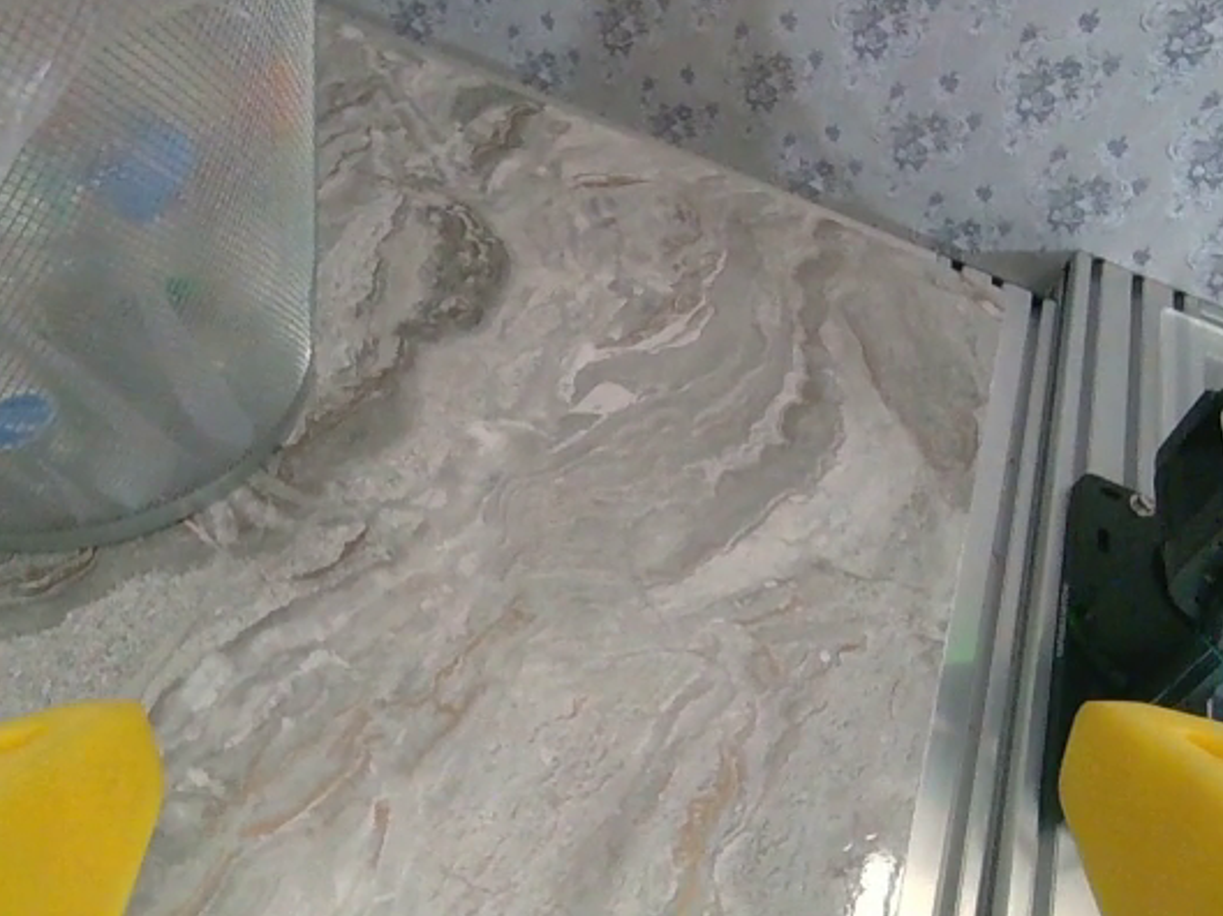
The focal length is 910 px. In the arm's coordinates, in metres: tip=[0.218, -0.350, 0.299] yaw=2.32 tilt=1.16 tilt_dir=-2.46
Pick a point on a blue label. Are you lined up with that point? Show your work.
Blue label: pixel (17, 417)
Where the gripper would land if lowered straight down: below the picture
Offset right in the picture ≈ -0.179 m
Offset up in the picture ≈ 0.164 m
Picture right, in the arm's axes = (cos(yaw), sin(yaw)) = (cos(2.32), sin(2.32)) = (-0.681, 0.732)
Picture up, in the arm's axes = (-sin(yaw), cos(yaw)) = (-0.732, -0.681)
Move = offset right × picture right + offset up × picture up = -0.179 × (-0.681, 0.732) + 0.164 × (-0.732, -0.681) = (0.002, -0.243) m
Goal = tip + move = (0.218, -0.350) + (0.002, -0.243) = (0.220, -0.593) m
Length of the move = √(0.002² + (-0.243)²) = 0.243 m
Lined up (within 0.02 m)? 0.243 ≥ 0.02, so no
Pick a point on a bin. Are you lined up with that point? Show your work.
Bin: pixel (79, 35)
Where the gripper would land if lowered straight down: below the picture
Offset right in the picture ≈ -0.124 m
Offset up in the picture ≈ 0.175 m
Picture right, in the arm's axes = (cos(yaw), sin(yaw)) = (cos(2.32), sin(2.32)) = (-0.681, 0.732)
Picture up, in the arm's axes = (-sin(yaw), cos(yaw)) = (-0.732, -0.681)
Move = offset right × picture right + offset up × picture up = -0.124 × (-0.681, 0.732) + 0.175 × (-0.732, -0.681) = (-0.044, -0.210) m
Goal = tip + move = (0.218, -0.350) + (-0.044, -0.210) = (0.174, -0.560) m
Length of the move = √((-0.044)² + (-0.210)²) = 0.215 m
Lined up (within 0.02 m)? 0.215 ≥ 0.02, so no
